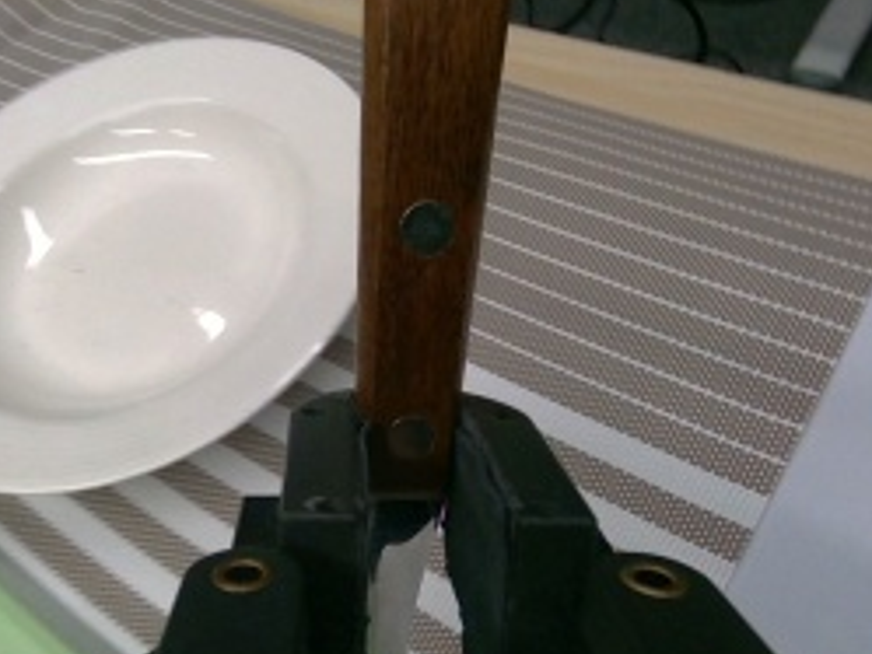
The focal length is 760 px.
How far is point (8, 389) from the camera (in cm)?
28.1
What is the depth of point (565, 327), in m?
0.260
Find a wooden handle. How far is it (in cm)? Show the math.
Position in the image: (436, 19)
Opposite edges: (361, 232), (477, 236)
Size in the image = √((477 - 361)² + (236 - 232)²) = 116 px
Physical size ≈ 1.1 cm
Depth = focal length · physical size / size in the image = 760 · 1.1 / 116 = 7.2 cm
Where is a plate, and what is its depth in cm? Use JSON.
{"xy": [110, 292], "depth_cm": 30.7}
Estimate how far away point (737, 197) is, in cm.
27.4
